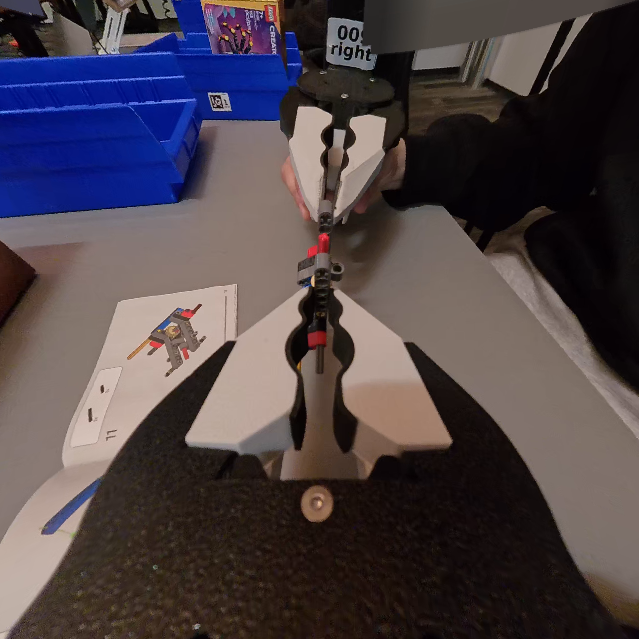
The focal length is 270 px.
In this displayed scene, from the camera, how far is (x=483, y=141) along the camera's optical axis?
282mm

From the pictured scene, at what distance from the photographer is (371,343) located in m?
0.096

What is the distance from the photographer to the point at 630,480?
6.12 inches

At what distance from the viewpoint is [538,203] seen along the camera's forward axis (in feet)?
1.041

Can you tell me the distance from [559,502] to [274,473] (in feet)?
0.527

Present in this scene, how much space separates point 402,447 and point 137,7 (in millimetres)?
5070

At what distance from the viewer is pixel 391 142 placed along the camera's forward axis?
0.581 ft

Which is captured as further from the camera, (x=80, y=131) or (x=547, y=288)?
(x=547, y=288)

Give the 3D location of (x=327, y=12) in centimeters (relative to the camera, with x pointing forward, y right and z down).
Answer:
(18.7, 0.6, -21.4)

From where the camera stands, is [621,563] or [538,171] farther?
[538,171]

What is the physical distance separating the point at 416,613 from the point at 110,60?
0.585m

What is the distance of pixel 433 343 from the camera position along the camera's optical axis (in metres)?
0.212

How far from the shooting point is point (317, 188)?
6.04 inches

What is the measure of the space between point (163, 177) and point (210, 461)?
1.133 ft

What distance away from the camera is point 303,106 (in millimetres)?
193

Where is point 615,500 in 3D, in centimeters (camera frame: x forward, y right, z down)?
(15.0, 16.6, 10.2)

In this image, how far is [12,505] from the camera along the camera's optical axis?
15.4cm

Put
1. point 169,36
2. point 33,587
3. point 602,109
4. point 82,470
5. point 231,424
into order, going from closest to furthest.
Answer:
point 231,424 < point 33,587 < point 82,470 < point 602,109 < point 169,36

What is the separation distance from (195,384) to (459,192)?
338mm

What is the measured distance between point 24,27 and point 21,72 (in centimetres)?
341.7

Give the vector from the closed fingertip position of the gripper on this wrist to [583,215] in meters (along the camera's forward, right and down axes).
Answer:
(0.121, 0.270, -0.092)

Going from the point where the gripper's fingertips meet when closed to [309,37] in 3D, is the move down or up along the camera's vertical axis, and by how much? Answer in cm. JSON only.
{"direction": "up", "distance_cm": 74.7}

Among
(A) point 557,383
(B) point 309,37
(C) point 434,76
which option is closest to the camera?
(A) point 557,383

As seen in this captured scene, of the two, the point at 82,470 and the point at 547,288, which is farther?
the point at 547,288

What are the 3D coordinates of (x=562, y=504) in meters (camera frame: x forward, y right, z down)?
(0.150, 0.136, 0.103)

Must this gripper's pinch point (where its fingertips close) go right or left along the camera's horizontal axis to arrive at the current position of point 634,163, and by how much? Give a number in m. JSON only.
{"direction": "right", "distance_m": 0.248}

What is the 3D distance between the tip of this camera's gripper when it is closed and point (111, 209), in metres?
0.332
